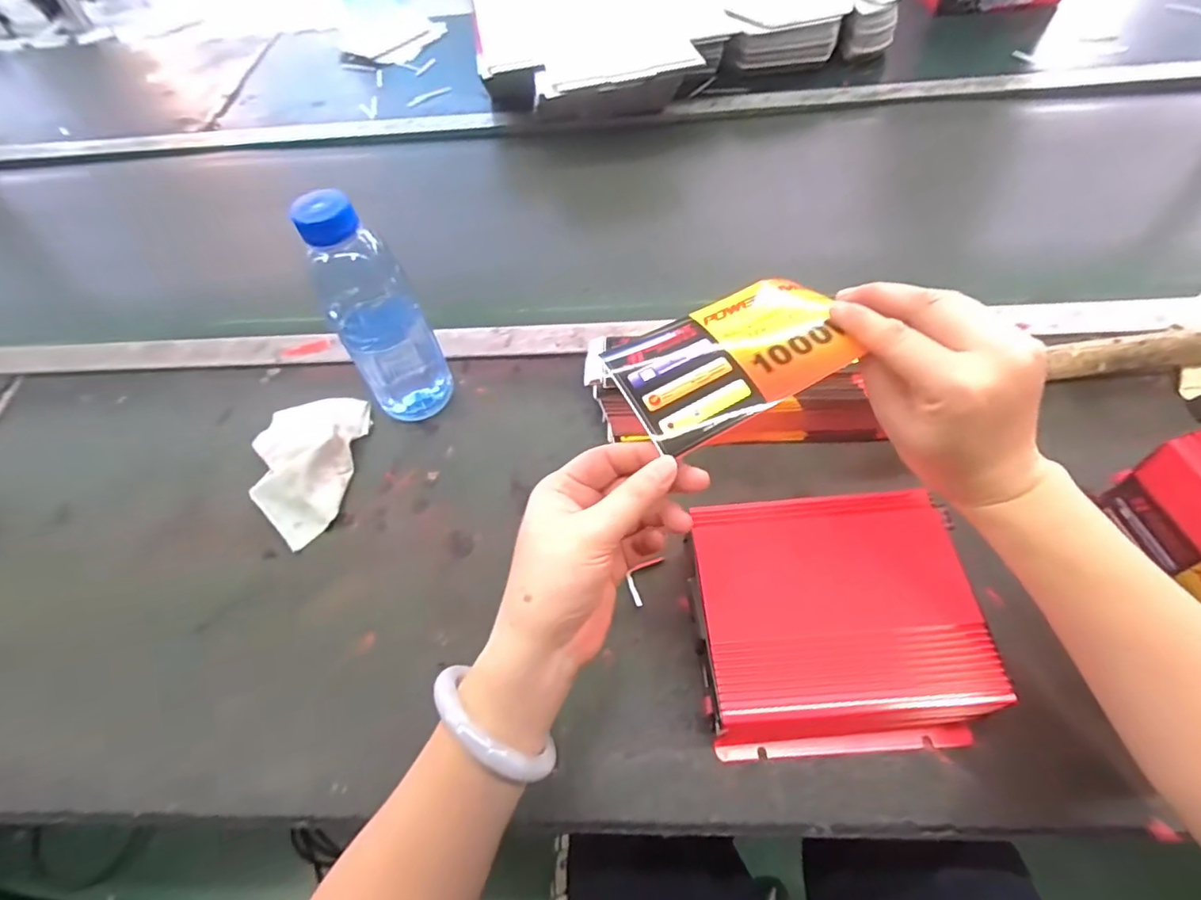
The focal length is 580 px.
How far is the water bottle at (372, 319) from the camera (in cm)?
48.1
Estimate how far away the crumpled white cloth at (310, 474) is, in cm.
52.7
